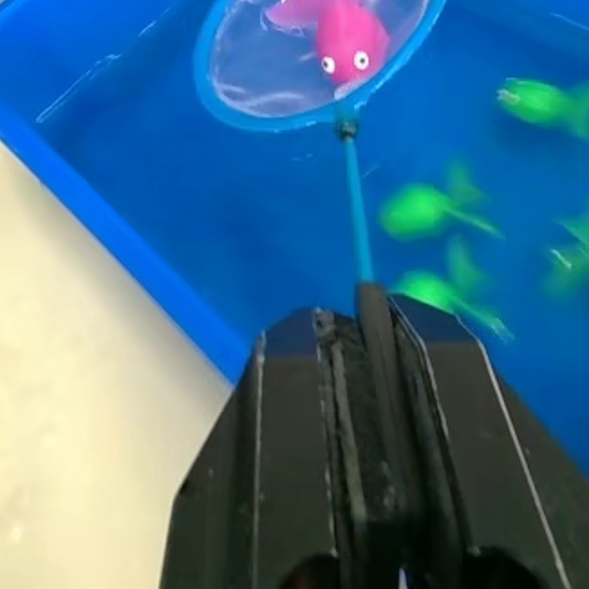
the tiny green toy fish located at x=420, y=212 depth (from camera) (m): 0.24
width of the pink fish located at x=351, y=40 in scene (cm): 2
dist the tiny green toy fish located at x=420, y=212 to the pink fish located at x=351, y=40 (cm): 7
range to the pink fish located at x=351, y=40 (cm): 19
